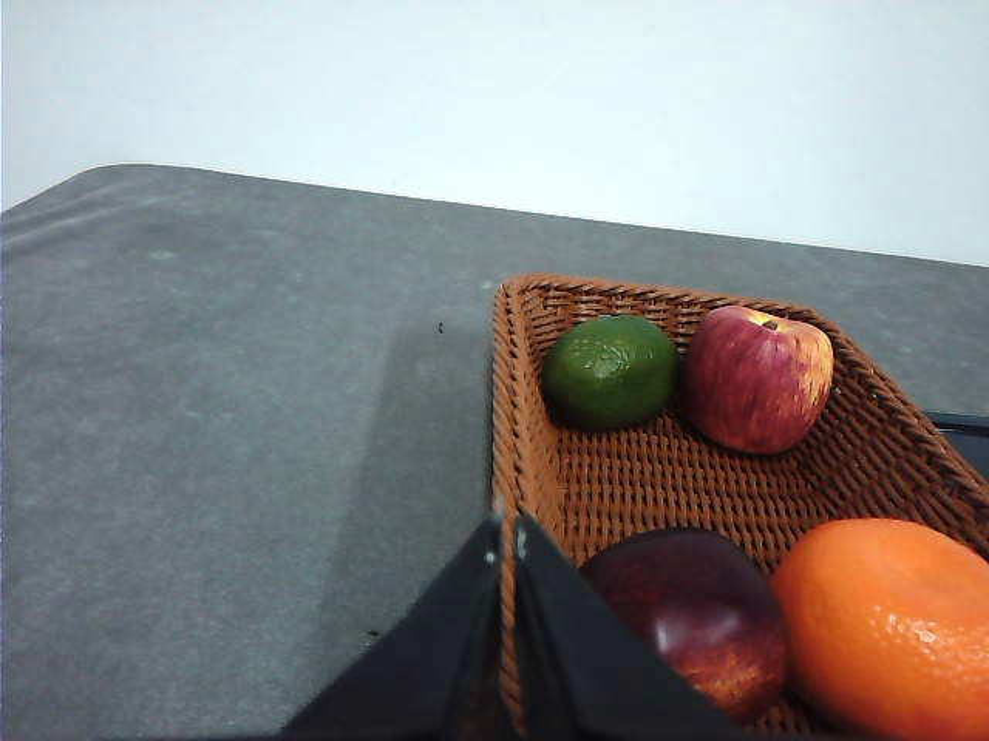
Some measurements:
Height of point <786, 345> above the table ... 7.8 cm
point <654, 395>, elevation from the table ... 3.9 cm
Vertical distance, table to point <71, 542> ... 0.0 cm
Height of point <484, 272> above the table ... 0.0 cm
